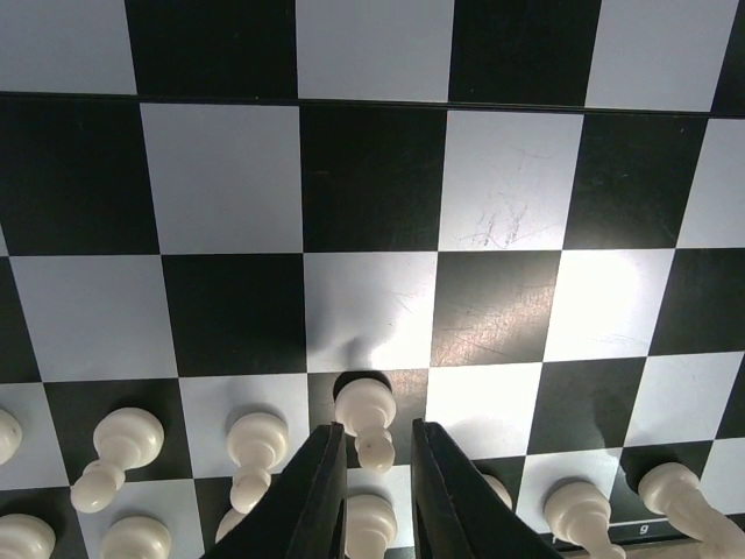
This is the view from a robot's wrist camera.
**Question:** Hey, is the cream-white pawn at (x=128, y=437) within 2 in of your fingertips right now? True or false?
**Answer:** false

